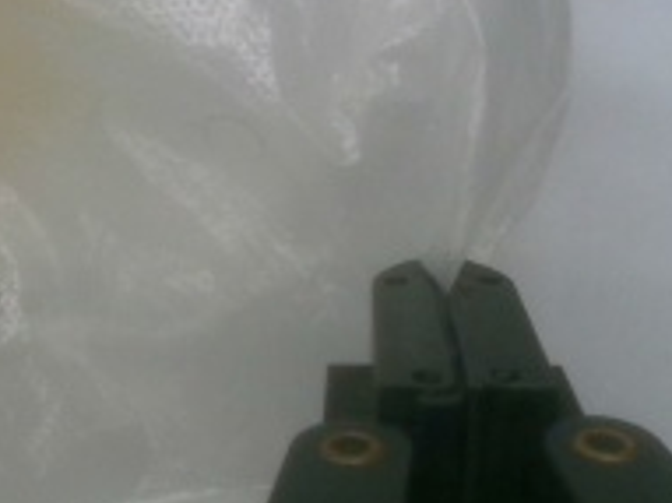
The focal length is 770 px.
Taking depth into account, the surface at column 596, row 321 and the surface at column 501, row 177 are 4 cm apart.
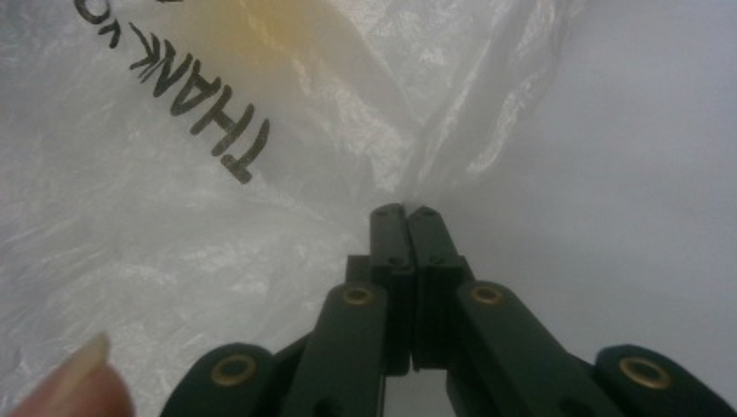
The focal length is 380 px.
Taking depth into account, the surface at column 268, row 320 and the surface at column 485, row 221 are 9 cm apart.
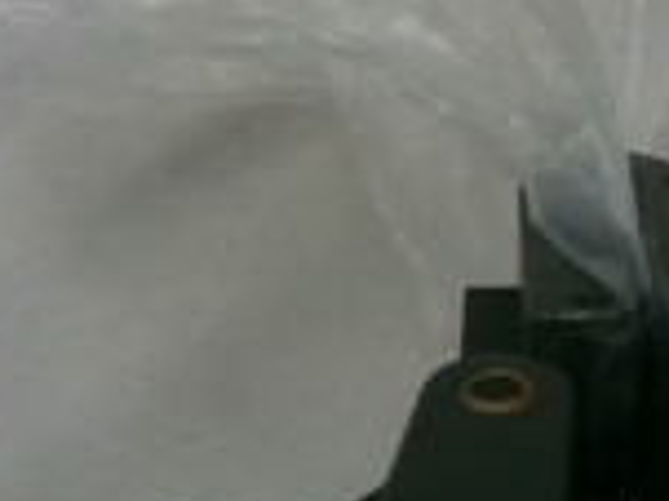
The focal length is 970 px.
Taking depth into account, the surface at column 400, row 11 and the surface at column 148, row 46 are 4 cm apart.
